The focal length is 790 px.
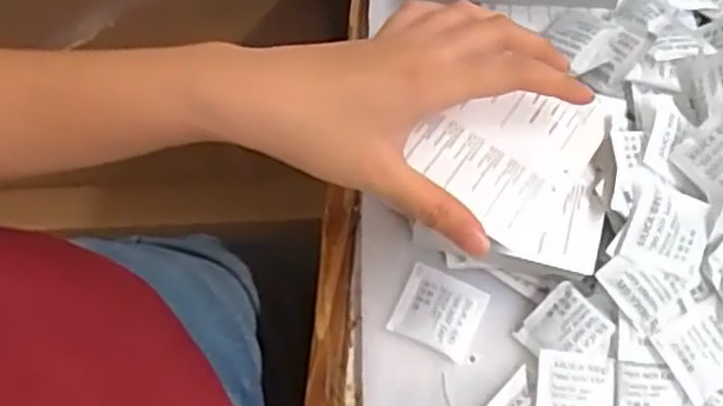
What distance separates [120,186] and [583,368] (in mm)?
660

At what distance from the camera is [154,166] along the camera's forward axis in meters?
0.91

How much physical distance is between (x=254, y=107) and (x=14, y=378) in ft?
0.46

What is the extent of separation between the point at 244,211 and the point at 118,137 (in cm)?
54.0

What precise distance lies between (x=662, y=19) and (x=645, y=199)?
116mm

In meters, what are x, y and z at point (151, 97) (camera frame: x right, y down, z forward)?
(-0.089, -0.046, 0.351)

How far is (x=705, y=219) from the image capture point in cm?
38.6

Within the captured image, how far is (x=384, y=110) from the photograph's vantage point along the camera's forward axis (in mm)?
349

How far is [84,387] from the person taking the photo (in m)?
0.32

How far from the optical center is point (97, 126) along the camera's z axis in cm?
36.0

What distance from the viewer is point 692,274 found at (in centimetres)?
38.9

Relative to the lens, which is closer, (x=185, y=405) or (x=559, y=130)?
(x=185, y=405)

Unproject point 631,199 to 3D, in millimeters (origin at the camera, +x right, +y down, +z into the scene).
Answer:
(136, -2, 387)

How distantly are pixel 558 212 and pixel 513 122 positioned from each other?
0.170 ft

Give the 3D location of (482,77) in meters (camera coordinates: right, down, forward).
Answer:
(0.055, -0.057, 0.356)

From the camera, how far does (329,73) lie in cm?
35.7

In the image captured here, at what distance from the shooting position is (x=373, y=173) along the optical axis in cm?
35.5

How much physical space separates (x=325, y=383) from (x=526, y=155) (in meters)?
0.16

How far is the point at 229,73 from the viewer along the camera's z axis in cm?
35.4
